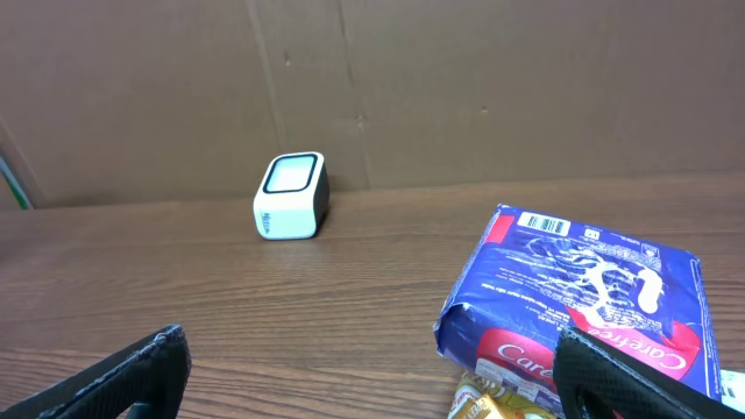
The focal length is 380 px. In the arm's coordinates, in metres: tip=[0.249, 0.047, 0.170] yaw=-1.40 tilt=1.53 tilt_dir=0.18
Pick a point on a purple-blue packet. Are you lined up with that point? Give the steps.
Purple-blue packet: at (560, 272)
Where the gripper would land, going straight down: below the picture
Gap right in the picture ≈ 0.103 m
Gap up in the picture ≈ 0.115 m
Picture right, in the arm's axes = (cos(yaw), sin(yaw)) = (cos(-1.40), sin(-1.40)) = (0.170, -0.985)
Picture up, in the arm's axes = (-sin(yaw), cos(yaw)) = (0.985, 0.170)
Move = gap right × picture right + gap up × picture up = 0.103 × (0.170, -0.985) + 0.115 × (0.985, 0.170) = (0.131, -0.082) m
New position = tip + move = (0.249, 0.047) + (0.131, -0.082) = (0.380, -0.035) m
Length of the move = √(0.131² + (-0.082)²) = 0.155 m
Lined up (within 0.02 m)? 0.155 ≥ 0.02, so no
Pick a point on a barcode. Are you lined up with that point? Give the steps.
Barcode: at (550, 225)
Where the gripper would land, going straight down: below the picture
Gap right in the picture ≈ 0.116 m
Gap up in the picture ≈ 0.162 m
Picture right, in the arm's axes = (cos(yaw), sin(yaw)) = (cos(-1.40), sin(-1.40)) = (0.170, -0.985)
Picture up, in the arm's axes = (-sin(yaw), cos(yaw)) = (0.985, 0.170)
Move = gap right × picture right + gap up × picture up = 0.116 × (0.170, -0.985) + 0.162 × (0.985, 0.170) = (0.179, -0.087) m
New position = tip + move = (0.249, 0.047) + (0.179, -0.087) = (0.428, -0.040) m
Length of the move = √(0.179² + (-0.087)²) = 0.199 m
Lined up (within 0.02 m)? 0.199 ≥ 0.02, so no
